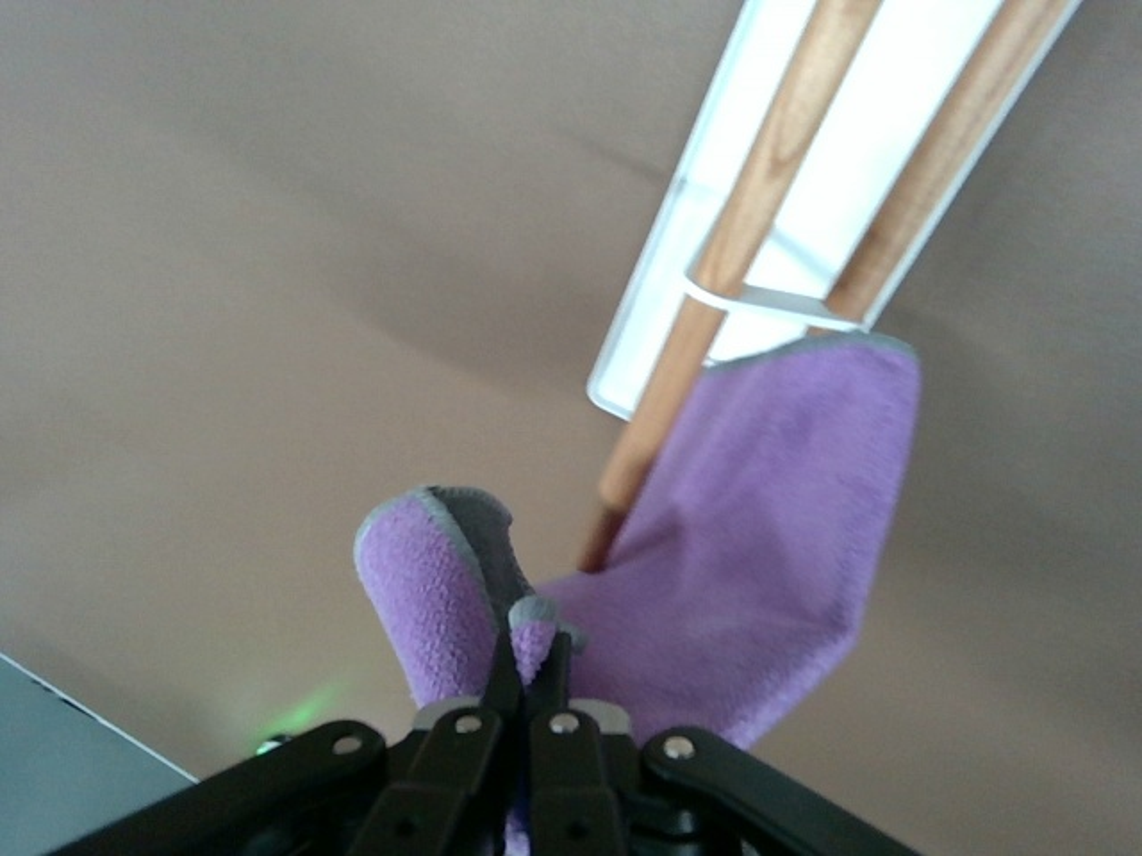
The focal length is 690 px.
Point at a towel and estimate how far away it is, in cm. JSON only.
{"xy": [723, 607], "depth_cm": 19.4}
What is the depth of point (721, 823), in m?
0.097
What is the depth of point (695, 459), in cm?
22.4
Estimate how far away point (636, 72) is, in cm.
29.3
